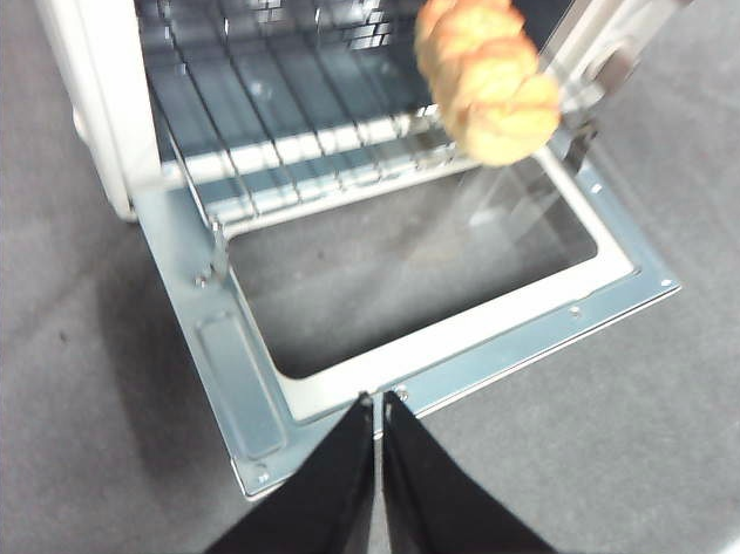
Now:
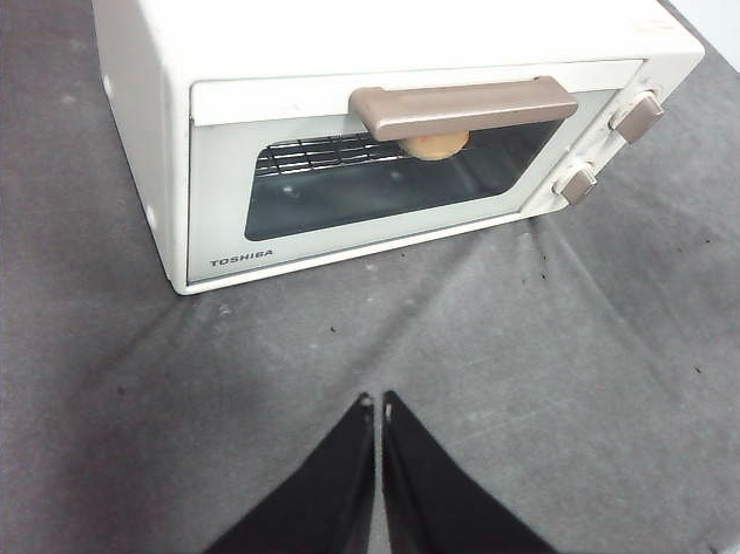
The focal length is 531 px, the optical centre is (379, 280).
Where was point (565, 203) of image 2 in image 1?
[601, 92]
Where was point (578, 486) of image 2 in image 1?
[618, 425]
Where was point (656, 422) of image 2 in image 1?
[706, 348]
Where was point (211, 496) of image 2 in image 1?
[179, 455]
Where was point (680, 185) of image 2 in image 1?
[728, 77]
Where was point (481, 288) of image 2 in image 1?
[498, 202]
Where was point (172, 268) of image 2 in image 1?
[108, 183]
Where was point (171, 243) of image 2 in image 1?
[97, 147]
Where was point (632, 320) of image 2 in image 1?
[677, 232]
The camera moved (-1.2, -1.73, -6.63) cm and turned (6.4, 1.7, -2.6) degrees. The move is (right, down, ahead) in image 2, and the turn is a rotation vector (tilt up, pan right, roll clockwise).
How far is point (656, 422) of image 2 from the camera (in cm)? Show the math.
In image 1: (706, 348)
Lens distortion: small
With the camera's turn undone = (706, 348) rotated by (-6.4, -1.7, 2.6) degrees = (687, 422)
Shift in x = 687 - 656 = 31 px
Pixels from centre = 687 - 379 = 308 px
Depth = (focal length · move right - pixels from centre · move ahead) / shift = (531 · (-1.2) - 308 · (-6.63)) / 31 = (-637.2 - (-2042.04)) / 31 = 1404.84 / 31 = 45.3 cm
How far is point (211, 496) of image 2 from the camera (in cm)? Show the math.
In image 1: (179, 455)
Lens distortion: small
With the camera's turn undone = (179, 455) rotated by (-6.4, -1.7, 2.6) degrees = (142, 516)
Shift in x = 142 - 211 = -69 px
Pixels from centre = 142 - 379 = -237 px
Depth = (focal length · move right - pixels from centre · move ahead) / shift = (531 · (-1.2) - (-237) · (-6.63)) / (-69) = (-637.2 - 1571.31) / (-69) = -2208.51 / (-69) = 32.0 cm
